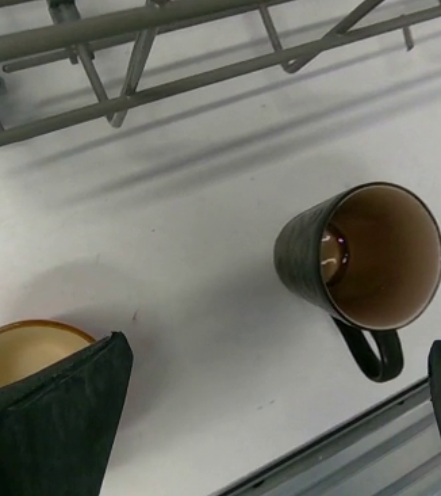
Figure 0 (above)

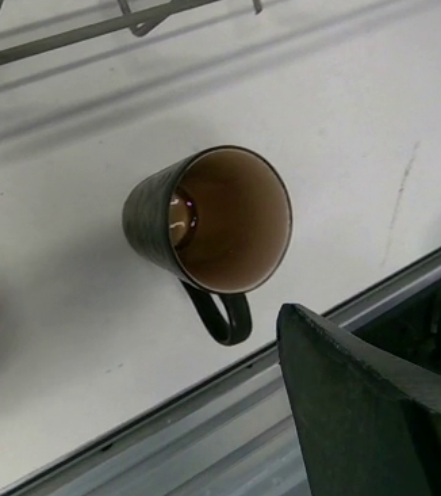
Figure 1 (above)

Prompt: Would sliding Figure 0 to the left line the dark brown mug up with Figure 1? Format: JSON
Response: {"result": "yes"}

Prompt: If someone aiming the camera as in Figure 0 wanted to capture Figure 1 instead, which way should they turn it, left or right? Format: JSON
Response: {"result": "right"}

